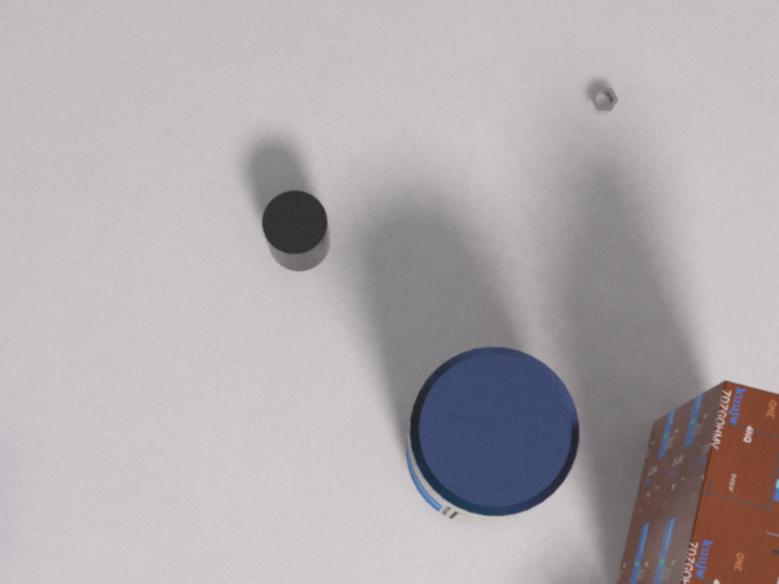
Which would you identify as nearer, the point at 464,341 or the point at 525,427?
the point at 525,427

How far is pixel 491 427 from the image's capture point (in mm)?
643

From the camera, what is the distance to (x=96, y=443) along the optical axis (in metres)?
0.75

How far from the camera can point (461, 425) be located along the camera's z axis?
25.30 inches

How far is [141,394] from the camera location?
0.76 m

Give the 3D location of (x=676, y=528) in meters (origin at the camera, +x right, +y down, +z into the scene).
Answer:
(0.119, 0.098, 0.618)

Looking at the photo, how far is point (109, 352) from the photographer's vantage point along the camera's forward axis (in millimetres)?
759

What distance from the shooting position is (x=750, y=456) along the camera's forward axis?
0.59 meters

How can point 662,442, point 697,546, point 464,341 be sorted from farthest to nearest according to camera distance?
point 464,341
point 662,442
point 697,546

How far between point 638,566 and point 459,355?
135mm

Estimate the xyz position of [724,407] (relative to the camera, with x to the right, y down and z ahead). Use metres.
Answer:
(0.134, 0.046, 0.593)

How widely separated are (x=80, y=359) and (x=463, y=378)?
0.22 metres

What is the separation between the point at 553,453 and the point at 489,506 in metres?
0.04

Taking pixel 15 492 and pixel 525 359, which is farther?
pixel 15 492

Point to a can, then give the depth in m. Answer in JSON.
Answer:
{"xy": [491, 435], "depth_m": 0.642}

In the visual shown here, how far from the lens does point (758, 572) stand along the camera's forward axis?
58.0 cm

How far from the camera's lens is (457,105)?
30.91 inches

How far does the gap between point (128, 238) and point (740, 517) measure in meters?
0.35
